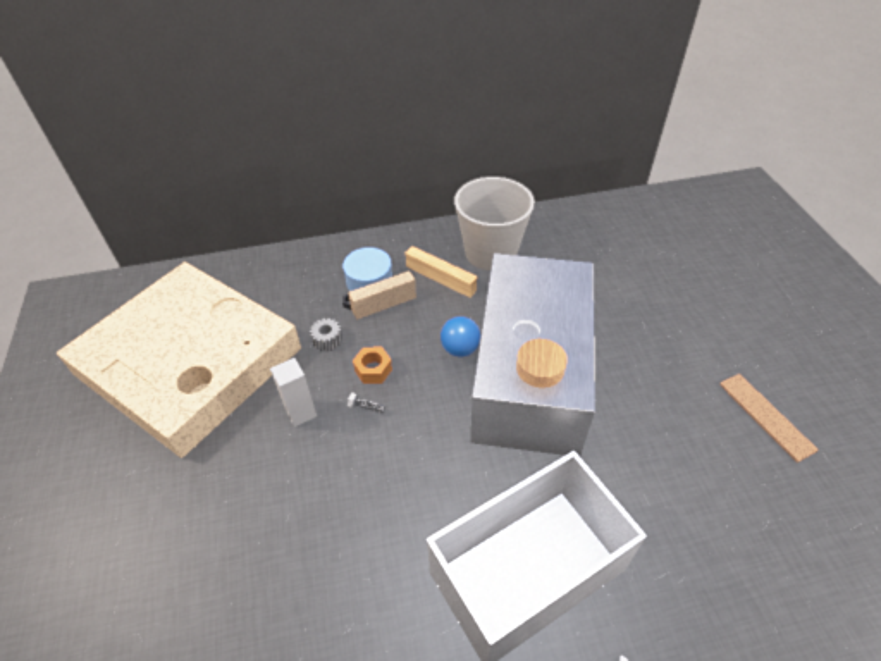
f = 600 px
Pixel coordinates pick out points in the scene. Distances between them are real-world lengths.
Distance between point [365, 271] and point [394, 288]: 1.6 in
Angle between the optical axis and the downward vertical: 41 degrees
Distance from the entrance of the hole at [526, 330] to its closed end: 0.2 in
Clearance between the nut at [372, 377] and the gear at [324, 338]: 1.2 in
